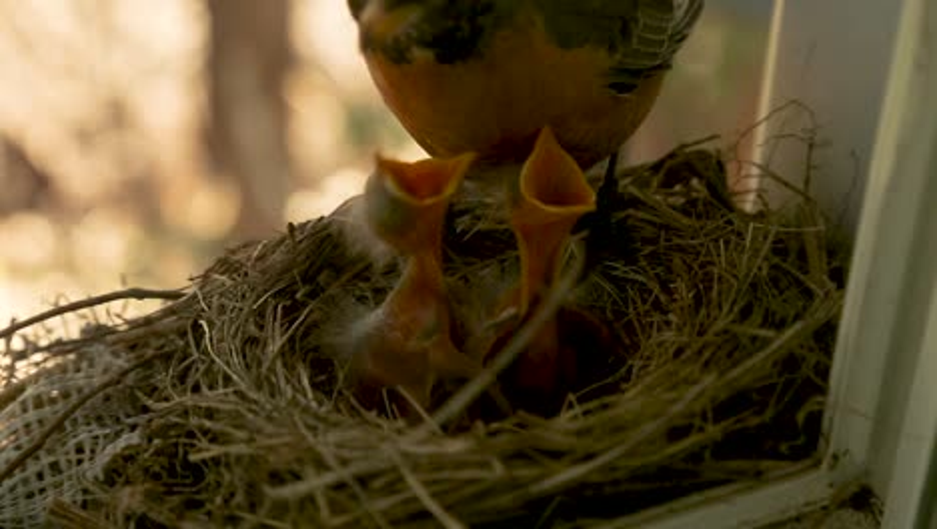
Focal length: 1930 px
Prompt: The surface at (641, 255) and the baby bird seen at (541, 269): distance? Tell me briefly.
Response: Estimated: 97 millimeters.

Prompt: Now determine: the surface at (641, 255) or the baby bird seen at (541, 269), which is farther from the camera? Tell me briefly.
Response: Farther: the surface at (641, 255)

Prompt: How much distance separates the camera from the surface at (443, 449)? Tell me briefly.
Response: 467 millimeters from the camera.

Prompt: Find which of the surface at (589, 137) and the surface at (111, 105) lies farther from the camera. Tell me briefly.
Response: Farther: the surface at (111, 105)

